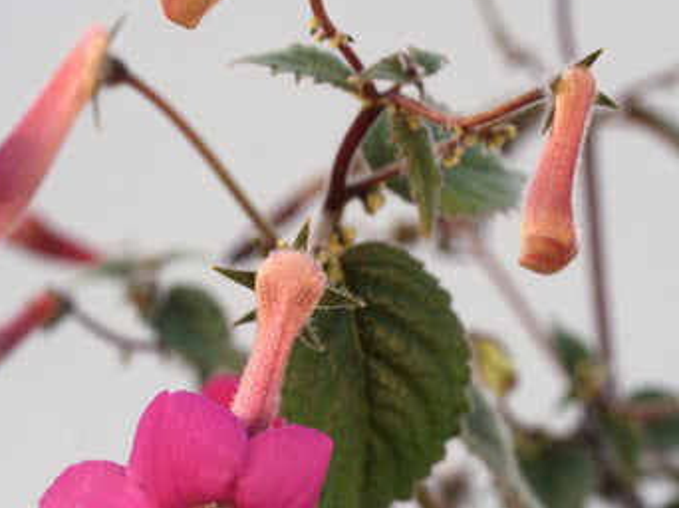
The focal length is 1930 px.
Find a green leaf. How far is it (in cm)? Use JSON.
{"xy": [382, 385], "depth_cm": 17.7}
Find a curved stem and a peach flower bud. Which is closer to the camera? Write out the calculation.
Curved stem: pixel (201, 151), depth ≈ 19.5 cm
Peach flower bud: pixel (556, 177), depth ≈ 14.9 cm
Comparison: 14.9 < 19.5
Answer: peach flower bud
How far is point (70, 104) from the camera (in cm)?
19.9
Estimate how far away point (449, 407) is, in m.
0.17
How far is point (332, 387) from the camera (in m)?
0.17
